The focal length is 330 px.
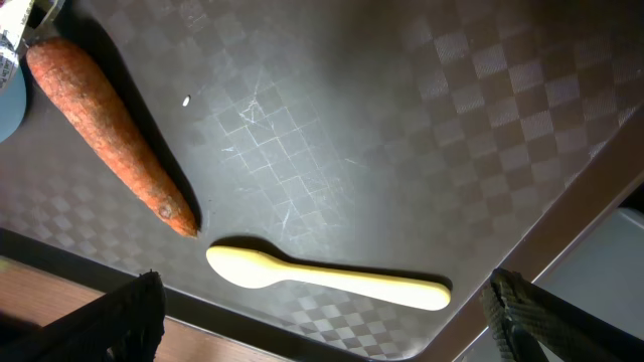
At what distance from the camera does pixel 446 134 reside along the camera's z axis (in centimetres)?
16.0

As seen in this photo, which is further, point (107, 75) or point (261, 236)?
point (261, 236)

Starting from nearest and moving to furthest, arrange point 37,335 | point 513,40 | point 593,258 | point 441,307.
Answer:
point 37,335
point 513,40
point 593,258
point 441,307

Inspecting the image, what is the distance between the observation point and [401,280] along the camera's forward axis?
0.21 m

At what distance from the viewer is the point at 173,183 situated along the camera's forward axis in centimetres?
19.3

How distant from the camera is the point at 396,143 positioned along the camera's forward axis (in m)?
0.17

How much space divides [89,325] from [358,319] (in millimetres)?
195

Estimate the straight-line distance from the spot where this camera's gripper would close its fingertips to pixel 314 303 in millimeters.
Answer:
147

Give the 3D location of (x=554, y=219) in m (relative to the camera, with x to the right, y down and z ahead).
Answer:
(0.124, 0.021, 0.170)

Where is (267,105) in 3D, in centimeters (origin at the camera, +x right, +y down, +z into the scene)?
(-2.6, -3.8, 16.6)

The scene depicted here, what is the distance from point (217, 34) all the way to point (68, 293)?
26.4cm

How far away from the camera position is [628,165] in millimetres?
144

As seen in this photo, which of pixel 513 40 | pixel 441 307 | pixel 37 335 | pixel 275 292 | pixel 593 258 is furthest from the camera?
pixel 275 292

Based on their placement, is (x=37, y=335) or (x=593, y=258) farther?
(x=593, y=258)

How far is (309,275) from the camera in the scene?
21.5 cm

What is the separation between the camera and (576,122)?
0.485 ft

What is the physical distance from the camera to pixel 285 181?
18.7 centimetres

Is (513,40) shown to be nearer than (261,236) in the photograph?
Yes

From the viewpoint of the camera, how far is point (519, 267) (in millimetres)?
184

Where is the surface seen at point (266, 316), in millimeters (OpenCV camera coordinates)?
(-40, 104, 248)

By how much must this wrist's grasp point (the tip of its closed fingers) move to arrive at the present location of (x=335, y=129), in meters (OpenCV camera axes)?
(0.009, -0.061, 0.072)

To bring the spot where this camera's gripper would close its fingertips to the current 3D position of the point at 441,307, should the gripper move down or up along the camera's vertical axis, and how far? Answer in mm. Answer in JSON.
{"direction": "down", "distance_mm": 47}

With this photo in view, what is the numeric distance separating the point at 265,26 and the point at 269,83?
0.03 m

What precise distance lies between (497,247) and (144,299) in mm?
180

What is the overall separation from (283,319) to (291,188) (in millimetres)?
117

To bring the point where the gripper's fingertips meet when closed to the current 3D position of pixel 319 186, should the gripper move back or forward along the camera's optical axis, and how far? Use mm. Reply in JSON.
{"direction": "forward", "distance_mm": 90}

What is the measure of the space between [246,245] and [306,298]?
58mm
